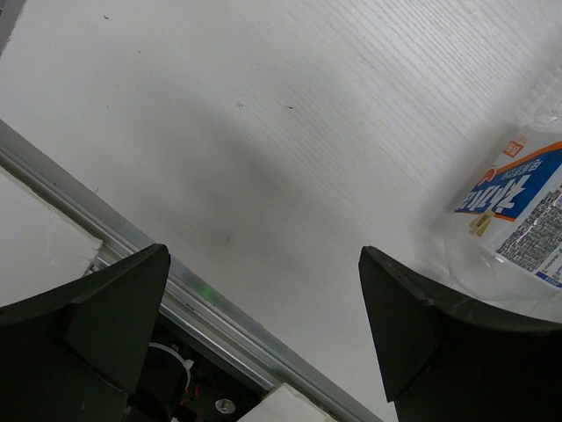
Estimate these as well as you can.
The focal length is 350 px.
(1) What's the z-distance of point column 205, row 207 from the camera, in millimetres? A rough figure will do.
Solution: 271 millimeters
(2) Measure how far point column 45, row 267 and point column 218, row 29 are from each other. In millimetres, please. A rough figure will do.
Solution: 251 millimeters
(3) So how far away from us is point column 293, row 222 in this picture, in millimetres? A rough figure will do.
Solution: 267 millimeters
